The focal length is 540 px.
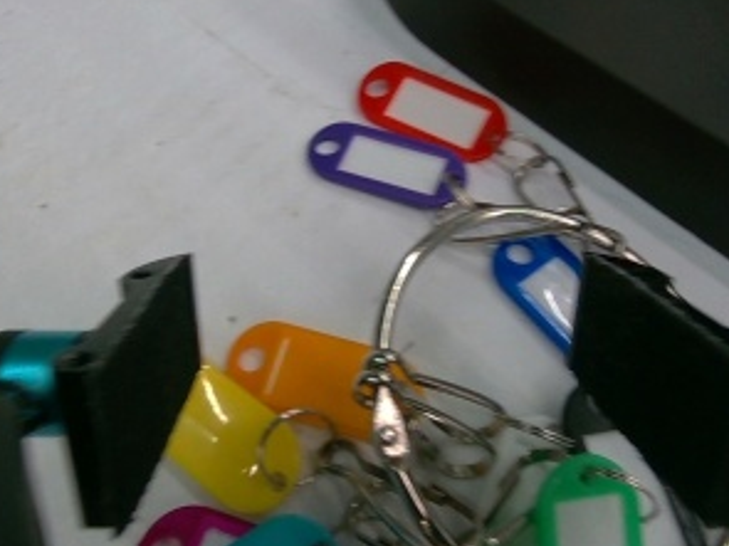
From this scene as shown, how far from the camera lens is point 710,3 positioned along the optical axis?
198 mm

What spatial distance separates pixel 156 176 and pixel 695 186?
14.8cm

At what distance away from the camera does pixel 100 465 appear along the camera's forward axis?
6.0 centimetres

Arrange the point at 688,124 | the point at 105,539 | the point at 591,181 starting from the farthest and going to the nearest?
1. the point at 591,181
2. the point at 688,124
3. the point at 105,539

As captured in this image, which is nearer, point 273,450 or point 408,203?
point 273,450

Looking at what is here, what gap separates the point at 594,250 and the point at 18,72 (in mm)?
192

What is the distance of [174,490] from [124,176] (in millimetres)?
91

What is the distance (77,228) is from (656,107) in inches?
6.19

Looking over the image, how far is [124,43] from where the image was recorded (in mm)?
182

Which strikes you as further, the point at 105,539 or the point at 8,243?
the point at 8,243

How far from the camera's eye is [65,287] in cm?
13.9

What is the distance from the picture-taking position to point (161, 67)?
0.176 metres

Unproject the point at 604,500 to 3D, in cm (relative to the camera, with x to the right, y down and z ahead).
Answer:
(4.5, 4.3, 10.4)

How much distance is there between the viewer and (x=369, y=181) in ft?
0.504

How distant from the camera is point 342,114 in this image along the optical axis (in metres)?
0.169

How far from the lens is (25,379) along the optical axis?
63 millimetres

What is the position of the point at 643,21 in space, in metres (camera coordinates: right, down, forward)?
(0.097, -0.088, 0.193)
